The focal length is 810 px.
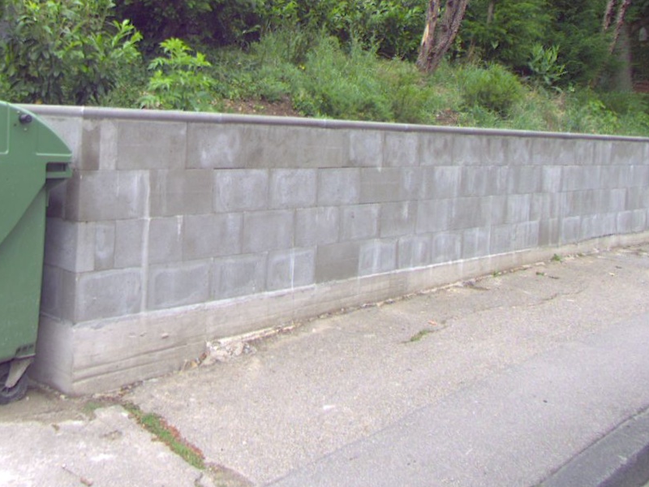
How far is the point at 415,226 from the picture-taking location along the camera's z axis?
647 centimetres

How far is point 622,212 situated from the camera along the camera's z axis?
389 inches

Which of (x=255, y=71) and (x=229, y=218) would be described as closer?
(x=229, y=218)

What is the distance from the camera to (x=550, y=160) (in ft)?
27.1

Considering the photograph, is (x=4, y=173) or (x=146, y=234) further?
(x=146, y=234)

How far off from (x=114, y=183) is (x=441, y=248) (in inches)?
134

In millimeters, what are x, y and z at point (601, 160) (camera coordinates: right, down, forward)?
(2828, -878, 9299)

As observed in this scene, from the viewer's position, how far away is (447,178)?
22.1 feet

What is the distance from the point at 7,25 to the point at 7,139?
252 cm

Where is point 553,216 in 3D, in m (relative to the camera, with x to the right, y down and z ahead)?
(2.14, -0.28, 8.49)

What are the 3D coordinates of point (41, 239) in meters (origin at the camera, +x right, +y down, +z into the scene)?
(-1.41, 0.00, 3.90)

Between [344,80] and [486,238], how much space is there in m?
2.22

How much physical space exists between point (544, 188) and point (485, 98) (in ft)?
9.06

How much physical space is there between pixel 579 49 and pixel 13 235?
12922 mm

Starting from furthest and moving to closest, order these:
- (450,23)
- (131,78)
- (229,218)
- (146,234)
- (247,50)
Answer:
(450,23) > (247,50) > (131,78) > (229,218) > (146,234)

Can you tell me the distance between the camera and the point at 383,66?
10.2 metres

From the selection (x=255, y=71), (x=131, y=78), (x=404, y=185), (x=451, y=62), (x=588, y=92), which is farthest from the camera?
(x=588, y=92)

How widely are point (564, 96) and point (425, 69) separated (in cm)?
544

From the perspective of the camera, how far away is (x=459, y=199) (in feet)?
22.9

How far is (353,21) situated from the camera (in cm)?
1129

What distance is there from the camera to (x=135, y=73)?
6.82 meters

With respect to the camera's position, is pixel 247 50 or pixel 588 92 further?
pixel 588 92

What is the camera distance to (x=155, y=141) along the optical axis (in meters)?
4.25
